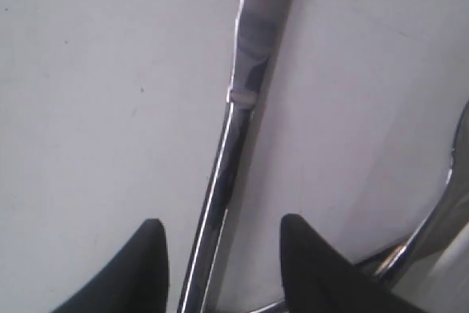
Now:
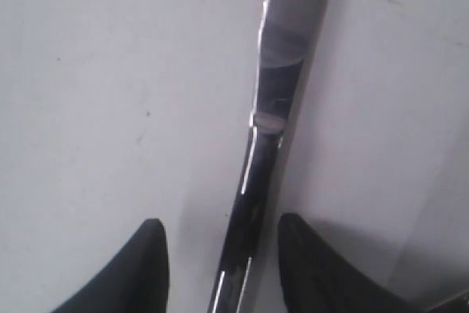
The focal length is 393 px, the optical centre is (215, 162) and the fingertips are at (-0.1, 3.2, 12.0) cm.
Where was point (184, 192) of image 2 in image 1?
[171, 158]
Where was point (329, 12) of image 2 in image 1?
[294, 6]
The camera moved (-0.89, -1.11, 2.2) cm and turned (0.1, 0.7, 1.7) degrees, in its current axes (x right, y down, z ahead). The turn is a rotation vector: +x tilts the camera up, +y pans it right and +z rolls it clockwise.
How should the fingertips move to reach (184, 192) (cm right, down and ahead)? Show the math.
Match in image 1: (171, 158)
Lens distortion: small
Corrected for the turn = (171, 158) rotated by (-0.1, -0.7, -1.7) degrees = (166, 160)
Shift in y = 160 - 192 = -32 px
Pixels from centre = 160 - 162 = -2 px
Depth = (focal length * move down - pixels from centre * move ahead) / shift = (393 * (-1.11) - (-2) * 2.2) / (-32) = (-436.23 - (-4.4)) / (-32) = -431.83 / (-32) = 13.5 cm
Right of the camera = (x - centre x) * depth / focal length = (184 - 215) * 13.5 / 393 = -1.1 cm
Down from the camera = (y - centre y) * depth / focal length = (192 - 162) * 13.5 / 393 = 1.0 cm
Offset = (right, down, depth) - fingertips = (-1.1, 1.0, 13.5) - (-0.1, 3.2, 12.0) = (-1.0, -2.2, 1.5) cm
Would the fingertips close on that exact spot? no
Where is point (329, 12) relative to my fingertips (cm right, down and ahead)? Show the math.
Match in image 1: (294, 6)
Lens distortion: small
Corrected for the turn = (294, 6) rotated by (-0.1, -0.7, -1.7) degrees = (284, 5)
Shift in x = 284 - 329 = -45 px
Pixels from centre = 284 - 215 = 69 px
Depth = (focal length * move right - pixels from centre * move ahead) / shift = (393 * (-0.89) - 69 * 2.2) / (-45) = (-349.77 - 151.8) / (-45) = -501.57 / (-45) = 11.1 cm
Right of the camera = (x - centre x) * depth / focal length = (329 - 215) * 11.1 / 393 = 3.2 cm
Down from the camera = (y - centre y) * depth / focal length = (12 - 162) * 11.1 / 393 = -4.2 cm
Offset = (right, down, depth) - fingertips = (3.2, -4.2, 11.1) - (-0.1, 3.2, 12.0) = (3.3, -7.4, -0.9) cm
Would the fingertips close on that exact spot? no
